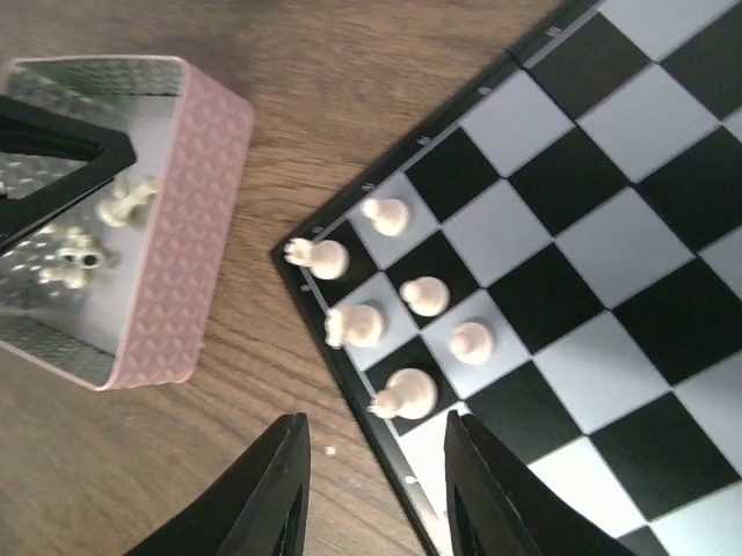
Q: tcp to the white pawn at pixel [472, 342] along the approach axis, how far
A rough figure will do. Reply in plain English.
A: That'd be 0.07m.
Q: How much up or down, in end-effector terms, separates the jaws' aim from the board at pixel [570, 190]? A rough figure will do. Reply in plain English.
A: 0.03m up in the tool frame.
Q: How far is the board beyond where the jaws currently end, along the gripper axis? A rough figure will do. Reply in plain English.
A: Roughly 0.10m.
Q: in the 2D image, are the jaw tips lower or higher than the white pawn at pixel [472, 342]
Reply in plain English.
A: In the 2D image, the jaw tips appear lower than the white pawn at pixel [472, 342].
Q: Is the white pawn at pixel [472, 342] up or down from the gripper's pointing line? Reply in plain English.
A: For pointing at the white pawn at pixel [472, 342], the required vertical shift in the tool frame is down.
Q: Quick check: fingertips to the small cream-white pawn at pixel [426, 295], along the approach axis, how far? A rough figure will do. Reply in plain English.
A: The small cream-white pawn at pixel [426, 295] is 0.08m ahead.
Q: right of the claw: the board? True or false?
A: True
